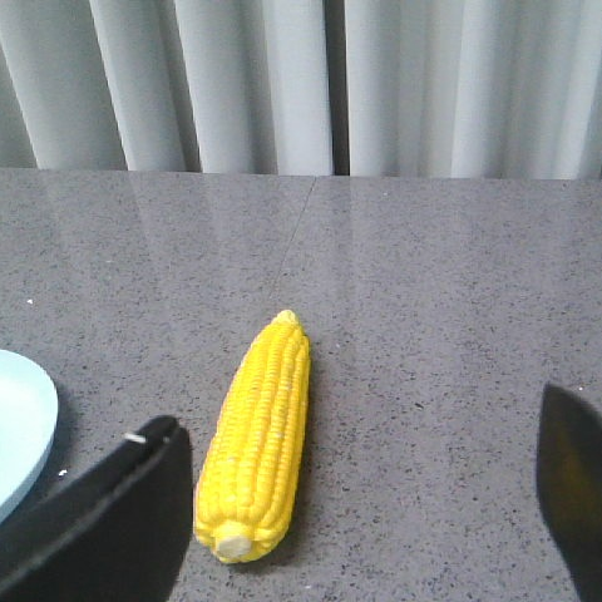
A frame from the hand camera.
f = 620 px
1. Measuring the corn's sideways offset from the gripper along the camera's right-to-left axis, is it positive or negative?
Positive
2. If a plan requires the corn to be right of the gripper in the camera view, is that requirement met?
No
